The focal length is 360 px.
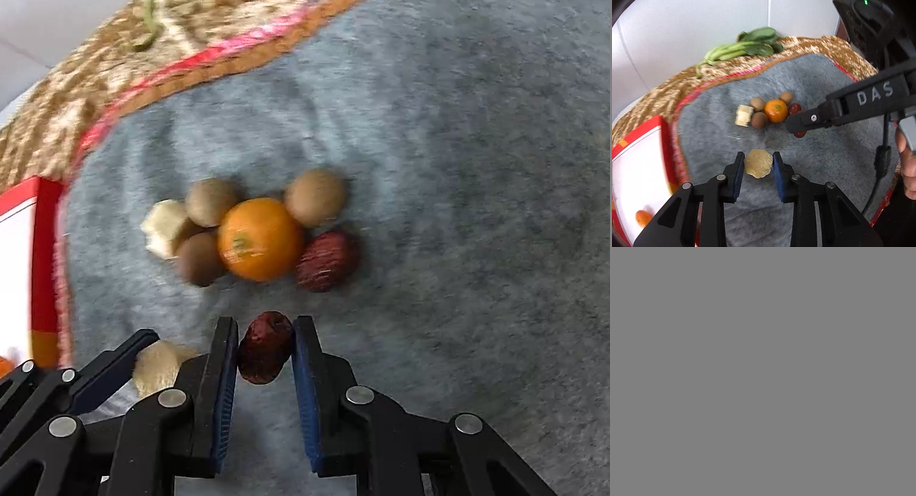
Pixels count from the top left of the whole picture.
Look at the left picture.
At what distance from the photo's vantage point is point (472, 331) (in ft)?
0.38

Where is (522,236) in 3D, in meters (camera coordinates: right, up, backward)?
(0.078, 0.003, -0.112)

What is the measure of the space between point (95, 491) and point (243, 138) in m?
0.14

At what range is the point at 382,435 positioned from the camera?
6.7cm

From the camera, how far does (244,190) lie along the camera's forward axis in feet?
0.52

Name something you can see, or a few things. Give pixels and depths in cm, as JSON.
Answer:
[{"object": "dark red date", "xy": [265, 347], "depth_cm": 10.8}]

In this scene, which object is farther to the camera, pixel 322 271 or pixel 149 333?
pixel 149 333

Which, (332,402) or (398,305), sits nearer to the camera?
(332,402)

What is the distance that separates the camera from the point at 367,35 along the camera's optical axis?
12.7cm

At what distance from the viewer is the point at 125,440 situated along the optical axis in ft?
0.20

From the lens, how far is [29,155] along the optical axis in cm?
25.4

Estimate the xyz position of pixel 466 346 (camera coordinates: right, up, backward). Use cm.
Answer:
(5.7, -3.4, -11.4)

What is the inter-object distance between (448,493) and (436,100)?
4.84 inches

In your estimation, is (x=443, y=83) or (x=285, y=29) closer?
(x=443, y=83)

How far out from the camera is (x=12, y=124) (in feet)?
0.95

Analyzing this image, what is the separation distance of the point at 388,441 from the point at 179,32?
0.767 feet

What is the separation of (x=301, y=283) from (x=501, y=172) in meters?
0.09

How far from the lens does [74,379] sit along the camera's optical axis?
128mm
